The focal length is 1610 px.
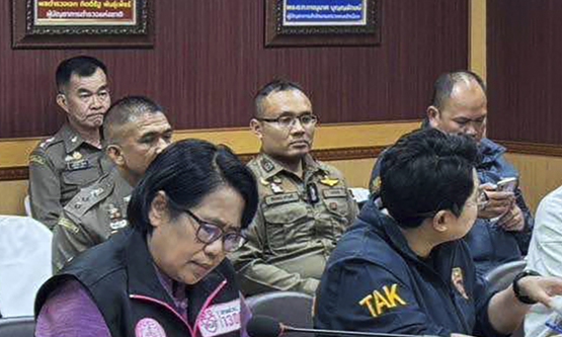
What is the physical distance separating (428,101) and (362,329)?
475 centimetres

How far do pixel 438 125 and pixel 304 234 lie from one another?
0.67 m

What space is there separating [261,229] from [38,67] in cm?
160

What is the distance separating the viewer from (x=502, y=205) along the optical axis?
5415mm

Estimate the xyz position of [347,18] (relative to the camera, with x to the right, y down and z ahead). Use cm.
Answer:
(32, -72, 778)

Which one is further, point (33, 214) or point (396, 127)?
point (396, 127)

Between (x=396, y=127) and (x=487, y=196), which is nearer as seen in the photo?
(x=487, y=196)

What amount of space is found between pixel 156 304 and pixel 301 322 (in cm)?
84

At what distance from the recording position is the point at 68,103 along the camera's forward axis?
21.6 feet

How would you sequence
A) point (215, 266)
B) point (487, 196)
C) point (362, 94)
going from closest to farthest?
point (215, 266), point (487, 196), point (362, 94)

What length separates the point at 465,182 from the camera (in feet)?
11.4

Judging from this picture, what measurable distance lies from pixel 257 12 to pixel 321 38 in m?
0.38

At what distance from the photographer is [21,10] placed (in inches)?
268

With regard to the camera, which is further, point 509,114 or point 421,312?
point 509,114

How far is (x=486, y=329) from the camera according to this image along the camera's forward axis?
3956 millimetres

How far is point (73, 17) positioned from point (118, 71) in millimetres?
329

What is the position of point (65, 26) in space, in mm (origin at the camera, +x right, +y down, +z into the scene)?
(-902, -594, 6906)

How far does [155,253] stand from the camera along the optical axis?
3133 mm

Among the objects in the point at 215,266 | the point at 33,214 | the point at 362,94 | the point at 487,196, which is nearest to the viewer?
the point at 215,266

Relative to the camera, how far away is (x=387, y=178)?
139 inches

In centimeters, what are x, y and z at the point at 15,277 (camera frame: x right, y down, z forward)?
(-83, 34, 510)

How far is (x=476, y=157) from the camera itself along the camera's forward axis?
144 inches

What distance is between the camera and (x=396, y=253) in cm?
356
